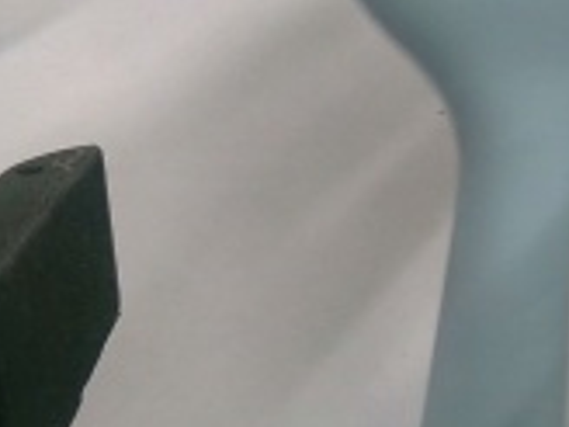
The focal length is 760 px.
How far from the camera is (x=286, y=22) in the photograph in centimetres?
27.9

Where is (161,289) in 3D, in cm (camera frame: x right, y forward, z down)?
(-3.3, 20.3, 2.1)

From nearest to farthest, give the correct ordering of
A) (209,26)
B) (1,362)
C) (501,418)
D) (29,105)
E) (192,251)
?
(1,362) → (501,418) → (192,251) → (29,105) → (209,26)

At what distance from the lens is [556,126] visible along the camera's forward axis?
0.368 feet

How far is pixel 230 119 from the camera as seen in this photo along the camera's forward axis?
24.6cm

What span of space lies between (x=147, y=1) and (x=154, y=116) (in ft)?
0.195

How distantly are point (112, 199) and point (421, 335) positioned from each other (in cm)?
9.6

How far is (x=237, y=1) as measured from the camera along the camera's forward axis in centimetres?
28.5

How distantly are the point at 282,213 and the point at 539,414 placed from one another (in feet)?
0.393

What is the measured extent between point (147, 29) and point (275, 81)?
0.166ft

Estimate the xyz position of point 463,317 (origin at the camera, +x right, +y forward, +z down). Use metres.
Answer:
(0.029, 0.119, 0.017)

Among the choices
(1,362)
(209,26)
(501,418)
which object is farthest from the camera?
(209,26)

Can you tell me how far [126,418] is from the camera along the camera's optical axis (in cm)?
18.0

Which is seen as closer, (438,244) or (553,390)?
(553,390)

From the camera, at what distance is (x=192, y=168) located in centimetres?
23.1

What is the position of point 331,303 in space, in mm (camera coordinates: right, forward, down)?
(13, 204, 25)

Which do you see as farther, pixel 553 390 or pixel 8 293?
pixel 553 390

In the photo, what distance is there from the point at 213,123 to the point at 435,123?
73 millimetres

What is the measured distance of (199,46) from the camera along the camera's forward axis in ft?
0.876

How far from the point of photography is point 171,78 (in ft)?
0.840

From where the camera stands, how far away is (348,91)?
0.846ft

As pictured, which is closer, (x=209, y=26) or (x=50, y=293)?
(x=50, y=293)

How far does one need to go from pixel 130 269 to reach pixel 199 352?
3.2cm
